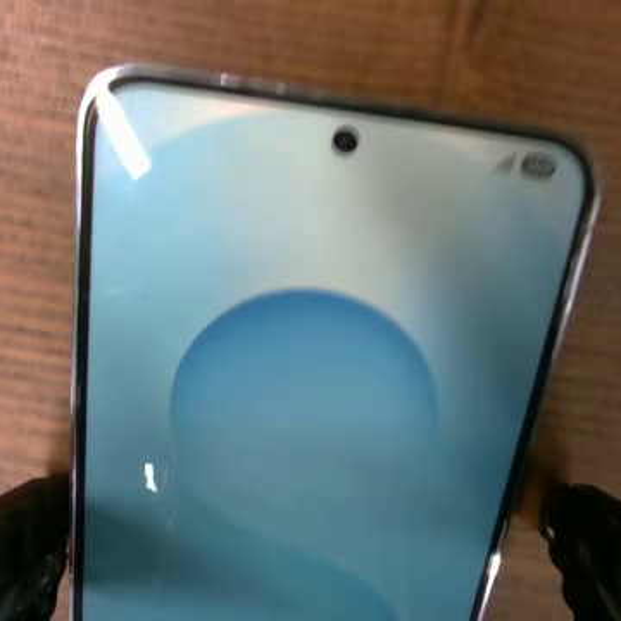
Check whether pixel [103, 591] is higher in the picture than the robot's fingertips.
No
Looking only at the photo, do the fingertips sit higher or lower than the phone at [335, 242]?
Lower
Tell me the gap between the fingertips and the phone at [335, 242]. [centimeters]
About 4.6 cm
